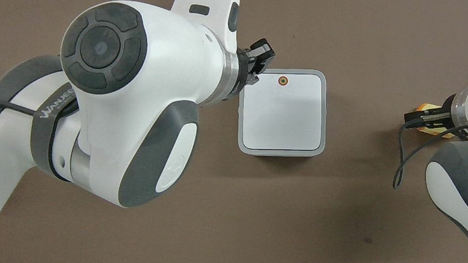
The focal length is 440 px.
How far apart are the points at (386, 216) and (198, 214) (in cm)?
37.0
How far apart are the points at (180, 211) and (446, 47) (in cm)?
63.2
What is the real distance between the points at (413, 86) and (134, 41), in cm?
67.6
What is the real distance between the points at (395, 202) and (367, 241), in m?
0.095
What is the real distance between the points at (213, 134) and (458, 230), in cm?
51.9
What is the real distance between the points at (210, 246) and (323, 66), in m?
0.422
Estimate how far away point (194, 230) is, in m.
0.851
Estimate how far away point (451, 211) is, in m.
0.547
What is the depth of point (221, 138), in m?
0.872
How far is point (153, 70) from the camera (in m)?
0.331
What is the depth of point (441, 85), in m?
0.894
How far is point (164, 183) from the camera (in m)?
0.404
